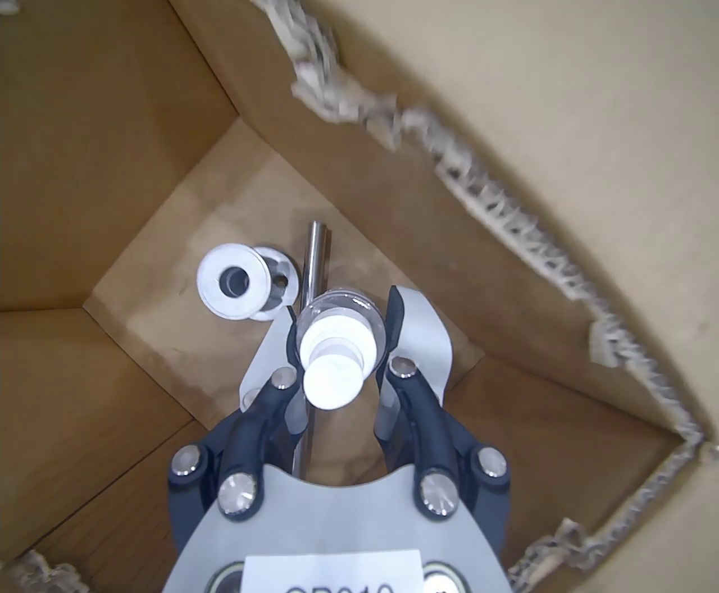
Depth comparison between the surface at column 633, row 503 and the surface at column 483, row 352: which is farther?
surface at column 483, row 352
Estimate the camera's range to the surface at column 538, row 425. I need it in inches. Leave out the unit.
5.5
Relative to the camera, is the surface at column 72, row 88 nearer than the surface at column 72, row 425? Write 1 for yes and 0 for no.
1
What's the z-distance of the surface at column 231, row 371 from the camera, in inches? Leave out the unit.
9.2
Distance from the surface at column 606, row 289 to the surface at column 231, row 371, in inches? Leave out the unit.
9.7
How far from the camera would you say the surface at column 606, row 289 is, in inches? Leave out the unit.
2.8
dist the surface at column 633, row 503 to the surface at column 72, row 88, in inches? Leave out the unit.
11.8
